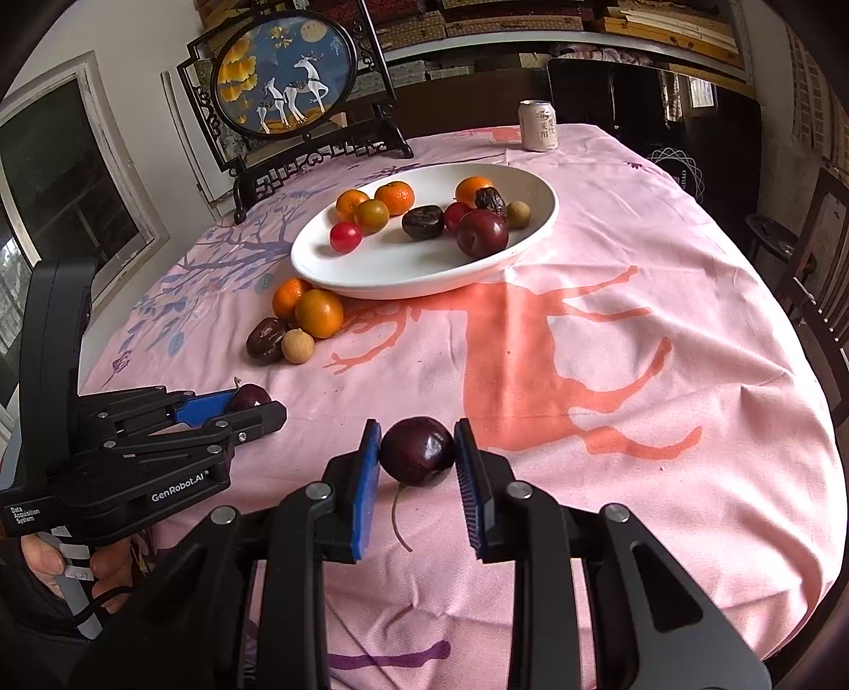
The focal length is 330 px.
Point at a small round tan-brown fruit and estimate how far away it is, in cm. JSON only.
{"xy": [299, 346], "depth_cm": 21.6}
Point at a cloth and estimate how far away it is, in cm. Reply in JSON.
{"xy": [632, 365], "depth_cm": 15.9}
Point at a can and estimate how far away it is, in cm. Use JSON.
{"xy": [537, 120], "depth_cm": 41.4}
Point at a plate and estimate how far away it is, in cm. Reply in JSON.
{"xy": [390, 264], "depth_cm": 27.9}
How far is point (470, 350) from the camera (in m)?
0.199
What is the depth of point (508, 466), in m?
0.088
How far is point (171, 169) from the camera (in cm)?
101.0
